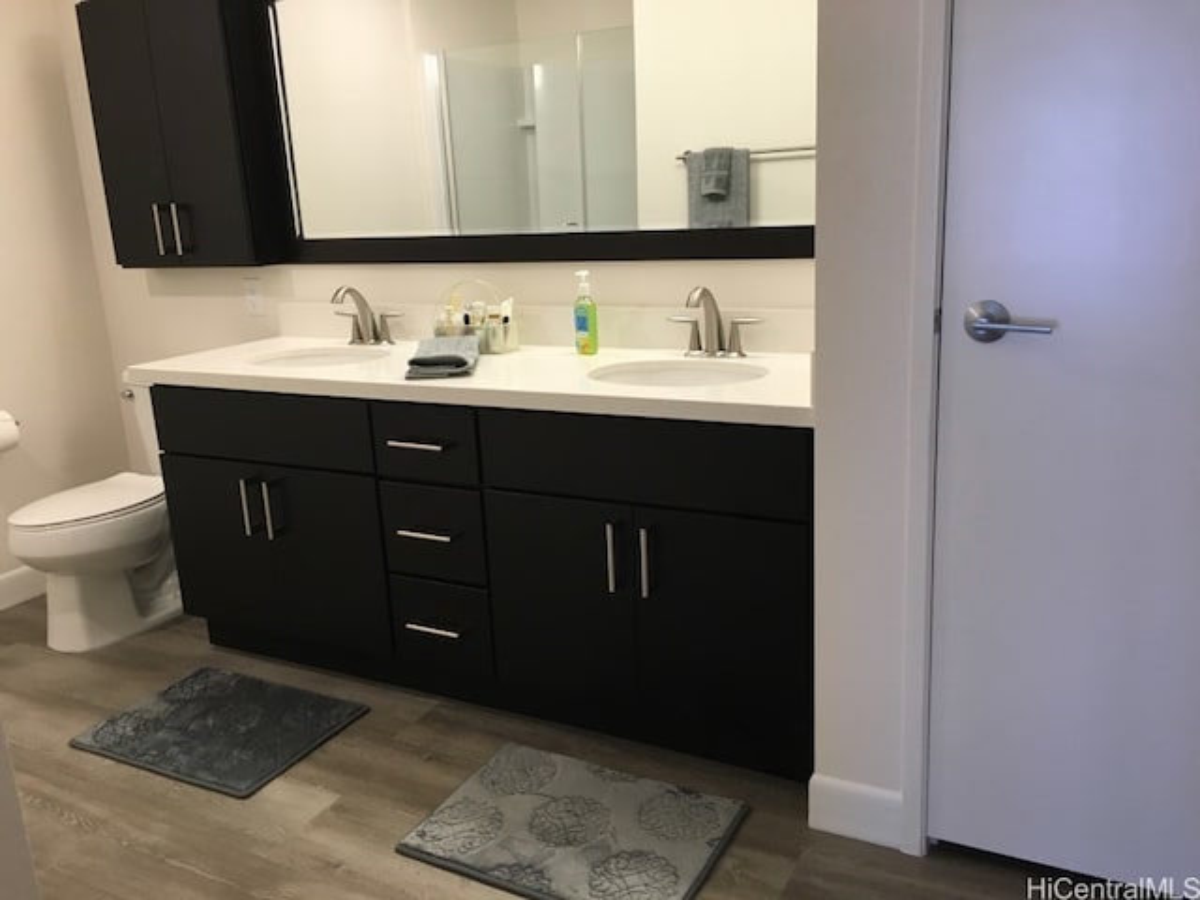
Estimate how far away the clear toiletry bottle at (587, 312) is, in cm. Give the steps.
Opposite edges: (583, 270), (587, 356)
Physical size ≈ 21.6 cm
Apparent size = √((587 - 583)² + (356 - 270)²) = 86 px
Focal length ≈ 1010 px
Distance = focal length · physical size / apparent size = 1010 · 21.6 / 86 = 253.7 cm
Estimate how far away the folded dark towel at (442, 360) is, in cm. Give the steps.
Opposite edges: (407, 361), (479, 357)
Physical size ≈ 17.1 cm
Apparent size = √((479 - 407)² + (361 - 357)²) = 72 px
Distance = focal length · physical size / apparent size = 1010 · 17.1 / 72 = 239.9 cm
